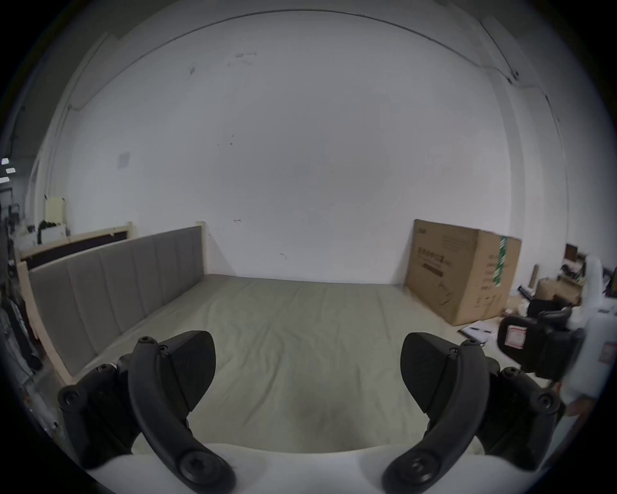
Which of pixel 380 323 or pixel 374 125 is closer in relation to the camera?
pixel 380 323

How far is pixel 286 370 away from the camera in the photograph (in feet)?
1.572

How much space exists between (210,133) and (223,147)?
0.184m

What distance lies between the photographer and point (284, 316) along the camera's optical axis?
0.783m

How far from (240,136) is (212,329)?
1.182 m

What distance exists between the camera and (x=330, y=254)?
4.001 ft

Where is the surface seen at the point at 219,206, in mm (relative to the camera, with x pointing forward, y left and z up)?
(1150, 622, 288)

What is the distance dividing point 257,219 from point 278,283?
0.443 meters

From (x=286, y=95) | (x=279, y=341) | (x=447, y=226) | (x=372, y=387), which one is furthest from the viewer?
(x=286, y=95)

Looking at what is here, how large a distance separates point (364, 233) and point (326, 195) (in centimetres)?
36.0

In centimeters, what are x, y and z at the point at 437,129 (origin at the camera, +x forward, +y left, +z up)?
(98.2, -99.2, 91.8)

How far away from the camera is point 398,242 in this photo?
3.961 feet

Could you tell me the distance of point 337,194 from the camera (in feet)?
3.750

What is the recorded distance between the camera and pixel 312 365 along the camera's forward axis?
509mm

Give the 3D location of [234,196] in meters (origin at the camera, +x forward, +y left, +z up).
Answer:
(1.140, 0.502, 0.348)

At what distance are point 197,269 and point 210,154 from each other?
806 millimetres

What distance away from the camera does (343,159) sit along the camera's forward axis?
3.591 feet

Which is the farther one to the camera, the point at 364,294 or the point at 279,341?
the point at 364,294

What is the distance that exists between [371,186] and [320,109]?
645 millimetres

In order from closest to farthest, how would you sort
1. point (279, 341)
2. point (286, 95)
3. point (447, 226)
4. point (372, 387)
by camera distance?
point (372, 387), point (279, 341), point (447, 226), point (286, 95)

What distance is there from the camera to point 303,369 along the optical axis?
0.487 metres

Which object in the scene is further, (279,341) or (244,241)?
(244,241)

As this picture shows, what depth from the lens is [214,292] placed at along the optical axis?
3.089 ft
